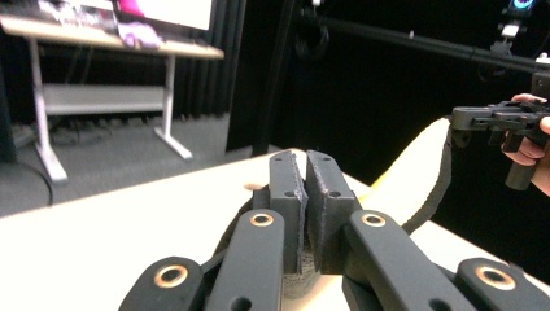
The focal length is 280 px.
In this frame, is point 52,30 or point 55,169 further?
point 55,169

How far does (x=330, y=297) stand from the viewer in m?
0.353

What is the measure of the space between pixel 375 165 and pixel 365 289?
1507 mm

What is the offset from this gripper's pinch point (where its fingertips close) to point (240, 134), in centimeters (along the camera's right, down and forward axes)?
(-23.9, -15.1, 176.1)

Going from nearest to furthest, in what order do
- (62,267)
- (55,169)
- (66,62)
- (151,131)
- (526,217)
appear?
(62,267) < (526,217) < (55,169) < (66,62) < (151,131)

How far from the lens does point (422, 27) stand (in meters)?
1.255

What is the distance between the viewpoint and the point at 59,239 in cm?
34.4

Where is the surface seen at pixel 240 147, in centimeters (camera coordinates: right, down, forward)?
(-23.4, -5.9, 191.5)

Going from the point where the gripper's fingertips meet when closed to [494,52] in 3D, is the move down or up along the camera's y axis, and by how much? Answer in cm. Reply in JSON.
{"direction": "up", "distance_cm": 39.6}

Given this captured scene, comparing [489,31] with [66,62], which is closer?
[489,31]

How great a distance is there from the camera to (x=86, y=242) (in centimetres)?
34.7

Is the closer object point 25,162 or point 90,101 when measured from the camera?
point 25,162

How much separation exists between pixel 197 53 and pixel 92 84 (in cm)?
86.3

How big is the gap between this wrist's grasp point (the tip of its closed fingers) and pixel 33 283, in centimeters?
33.6

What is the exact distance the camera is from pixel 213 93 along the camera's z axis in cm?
288.0

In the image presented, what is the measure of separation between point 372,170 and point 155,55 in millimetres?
1865

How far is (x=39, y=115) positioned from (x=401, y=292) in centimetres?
208.9

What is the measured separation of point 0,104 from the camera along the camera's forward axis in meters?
1.335

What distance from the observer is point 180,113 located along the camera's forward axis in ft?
8.894

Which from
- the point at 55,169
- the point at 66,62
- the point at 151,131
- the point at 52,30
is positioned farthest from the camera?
the point at 151,131

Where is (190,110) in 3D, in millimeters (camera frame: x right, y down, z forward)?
(-837, -443, 2770)

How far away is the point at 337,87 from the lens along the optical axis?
5.135 feet

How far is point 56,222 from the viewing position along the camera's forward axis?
0.366 meters

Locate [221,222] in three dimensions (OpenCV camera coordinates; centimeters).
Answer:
(-8.4, 10.4, 43.9)

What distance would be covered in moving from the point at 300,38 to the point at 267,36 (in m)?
0.195

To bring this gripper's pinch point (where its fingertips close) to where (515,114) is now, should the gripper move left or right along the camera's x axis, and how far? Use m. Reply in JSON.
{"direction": "right", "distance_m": 0.266}

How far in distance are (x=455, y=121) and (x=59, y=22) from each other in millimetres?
1757
